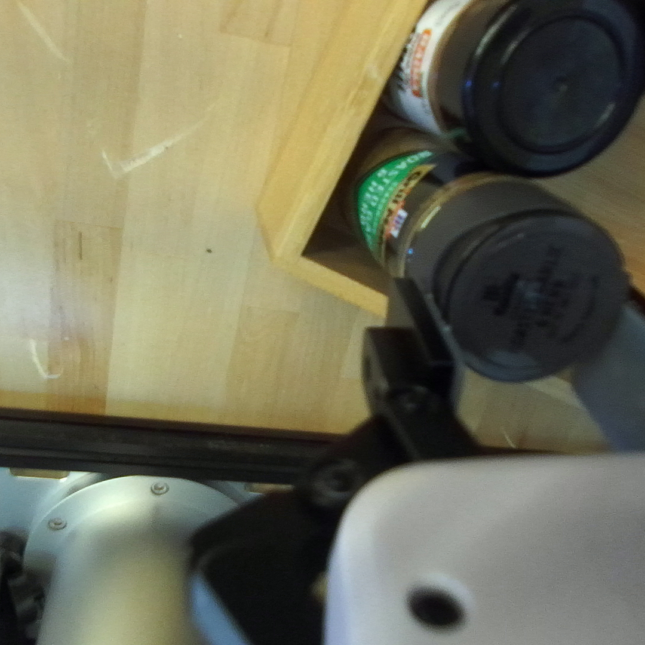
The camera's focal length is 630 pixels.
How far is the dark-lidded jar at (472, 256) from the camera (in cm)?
13.8
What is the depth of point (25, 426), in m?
0.300
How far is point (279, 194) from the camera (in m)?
0.239
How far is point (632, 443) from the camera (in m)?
0.144
